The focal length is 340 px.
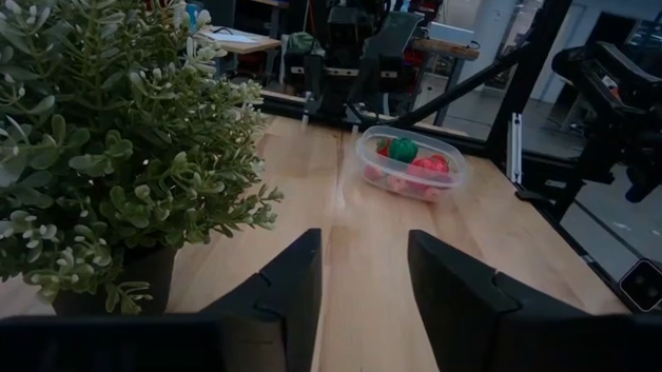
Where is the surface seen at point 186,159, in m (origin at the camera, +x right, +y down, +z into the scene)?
(-0.066, -0.012, 0.156)

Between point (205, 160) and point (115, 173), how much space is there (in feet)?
0.13

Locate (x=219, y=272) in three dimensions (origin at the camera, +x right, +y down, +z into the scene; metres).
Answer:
(-0.099, 0.077, 0.305)

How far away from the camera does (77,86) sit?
14.3cm

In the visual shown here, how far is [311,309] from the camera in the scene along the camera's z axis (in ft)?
0.27

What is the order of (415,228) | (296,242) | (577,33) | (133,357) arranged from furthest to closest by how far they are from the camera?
(577,33) → (415,228) → (296,242) → (133,357)

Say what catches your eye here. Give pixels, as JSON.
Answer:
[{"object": "tupperware", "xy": [409, 163]}]

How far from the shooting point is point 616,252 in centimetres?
229.6

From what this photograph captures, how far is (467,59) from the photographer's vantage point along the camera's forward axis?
234.5 cm

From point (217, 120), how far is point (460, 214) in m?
0.40

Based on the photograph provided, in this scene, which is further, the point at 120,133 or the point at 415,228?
the point at 415,228

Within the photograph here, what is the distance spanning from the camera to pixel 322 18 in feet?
1.77

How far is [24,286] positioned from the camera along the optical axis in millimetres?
256

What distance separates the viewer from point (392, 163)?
49.3 centimetres

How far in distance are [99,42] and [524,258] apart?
1.520 feet

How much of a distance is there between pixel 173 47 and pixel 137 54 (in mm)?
24

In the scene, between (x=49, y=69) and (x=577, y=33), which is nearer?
(x=49, y=69)

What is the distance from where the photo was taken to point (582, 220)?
262.4cm
